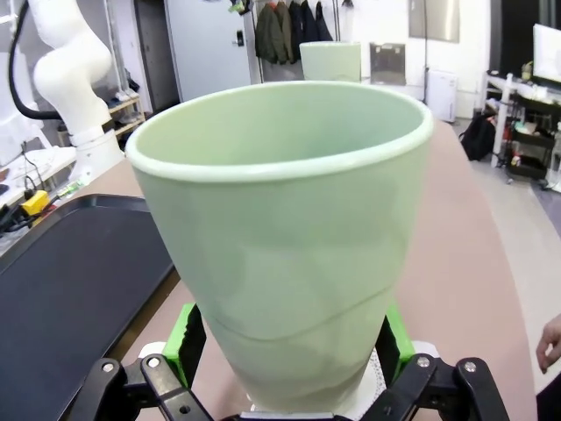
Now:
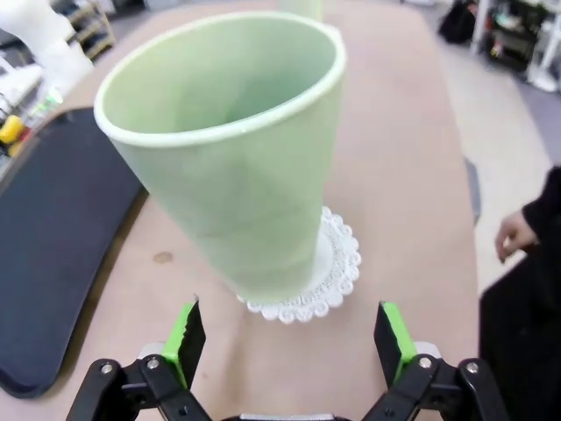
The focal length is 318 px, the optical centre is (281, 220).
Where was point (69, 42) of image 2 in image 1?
[105, 127]
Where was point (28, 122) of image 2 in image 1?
[56, 201]
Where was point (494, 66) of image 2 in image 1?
[514, 178]
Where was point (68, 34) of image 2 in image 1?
[106, 121]
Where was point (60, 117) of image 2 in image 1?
[85, 201]
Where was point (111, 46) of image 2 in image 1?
hidden
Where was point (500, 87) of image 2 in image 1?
[521, 198]
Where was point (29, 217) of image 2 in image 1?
[35, 291]
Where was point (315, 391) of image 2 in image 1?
out of view
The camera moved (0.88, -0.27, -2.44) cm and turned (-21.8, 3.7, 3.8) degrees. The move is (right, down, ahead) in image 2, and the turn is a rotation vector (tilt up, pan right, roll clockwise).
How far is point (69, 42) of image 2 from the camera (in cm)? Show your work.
Same point in image 1: (105, 127)
Lens distortion: too large to triangulate
Depth by eye ≈ 51.5 cm
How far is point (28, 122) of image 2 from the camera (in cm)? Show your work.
Same point in image 1: (56, 201)
Lens distortion: too large to triangulate
Depth by eye ≈ 57.9 cm
